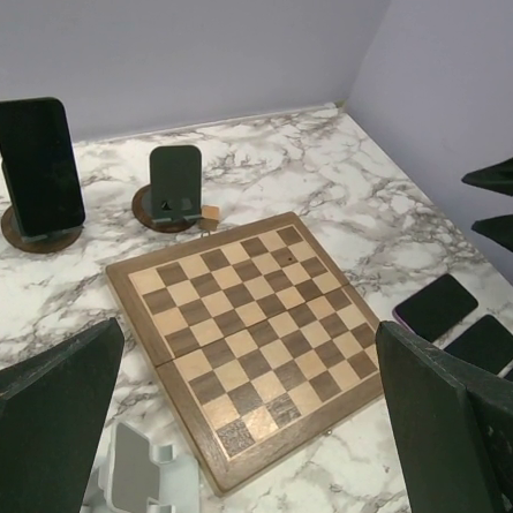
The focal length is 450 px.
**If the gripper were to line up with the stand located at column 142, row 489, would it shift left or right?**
left

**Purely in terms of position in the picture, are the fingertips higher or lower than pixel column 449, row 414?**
higher

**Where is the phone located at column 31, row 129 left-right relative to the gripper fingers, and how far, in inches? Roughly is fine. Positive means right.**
-9

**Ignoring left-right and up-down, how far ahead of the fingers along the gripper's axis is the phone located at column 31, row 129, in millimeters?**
338

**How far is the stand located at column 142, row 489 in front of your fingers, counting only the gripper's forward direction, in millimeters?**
19

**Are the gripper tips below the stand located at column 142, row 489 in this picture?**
no

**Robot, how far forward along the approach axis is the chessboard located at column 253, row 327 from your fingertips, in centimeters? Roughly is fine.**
22

